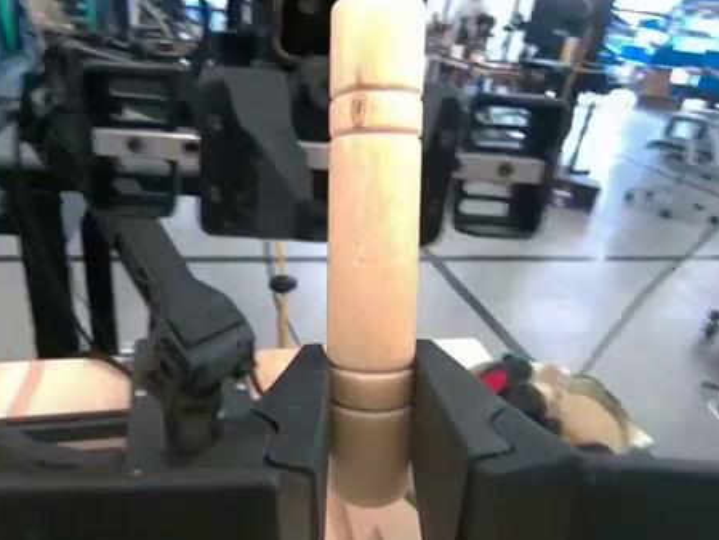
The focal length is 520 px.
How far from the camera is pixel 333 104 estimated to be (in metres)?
0.09

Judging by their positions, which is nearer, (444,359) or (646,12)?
(444,359)

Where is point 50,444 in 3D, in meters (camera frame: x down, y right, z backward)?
(0.156, -0.275, -0.434)

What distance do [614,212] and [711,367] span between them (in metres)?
2.07

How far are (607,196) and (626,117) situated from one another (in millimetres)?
1184

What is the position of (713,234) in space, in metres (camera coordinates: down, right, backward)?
(-0.262, 2.630, -4.124)

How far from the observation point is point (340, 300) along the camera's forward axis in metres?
0.09

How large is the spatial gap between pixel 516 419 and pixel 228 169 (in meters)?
0.14

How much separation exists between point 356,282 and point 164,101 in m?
0.14

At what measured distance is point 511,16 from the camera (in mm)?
4478

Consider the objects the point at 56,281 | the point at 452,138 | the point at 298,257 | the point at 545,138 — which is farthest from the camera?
the point at 298,257

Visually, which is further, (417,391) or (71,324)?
(71,324)

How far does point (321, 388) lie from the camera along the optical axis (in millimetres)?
82

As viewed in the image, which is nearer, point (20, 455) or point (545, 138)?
point (545, 138)

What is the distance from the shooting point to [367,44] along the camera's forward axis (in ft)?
0.30

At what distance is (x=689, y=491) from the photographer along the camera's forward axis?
37 millimetres

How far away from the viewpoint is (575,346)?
2.48m

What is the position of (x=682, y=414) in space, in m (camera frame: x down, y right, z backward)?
(0.567, 1.263, -2.145)

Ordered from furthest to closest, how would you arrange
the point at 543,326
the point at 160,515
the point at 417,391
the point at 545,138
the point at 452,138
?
1. the point at 543,326
2. the point at 545,138
3. the point at 452,138
4. the point at 417,391
5. the point at 160,515

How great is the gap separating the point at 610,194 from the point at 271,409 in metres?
5.13

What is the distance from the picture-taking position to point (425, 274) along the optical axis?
9.547ft

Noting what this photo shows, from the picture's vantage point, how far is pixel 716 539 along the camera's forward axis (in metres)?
0.04

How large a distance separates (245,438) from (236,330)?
15.38 inches
